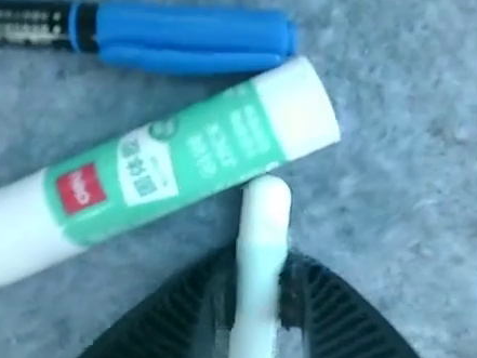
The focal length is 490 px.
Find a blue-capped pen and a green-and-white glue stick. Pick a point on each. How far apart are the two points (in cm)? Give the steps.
Blue-capped pen: at (159, 39), depth ≈ 9.9 cm
Green-and-white glue stick: at (274, 118), depth ≈ 9.7 cm
Difference across the image ≈ 2.8 cm
Depth difference = 9.9 − 9.7 = 0.2 cm
Total distance = √(difference across the image² + depth difference²) = √(2.8² + 0.2²) = 2.8 cm
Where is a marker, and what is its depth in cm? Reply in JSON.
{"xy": [264, 221], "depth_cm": 11.2}
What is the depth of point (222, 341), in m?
0.118
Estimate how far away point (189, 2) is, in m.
0.108
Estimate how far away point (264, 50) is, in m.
0.101
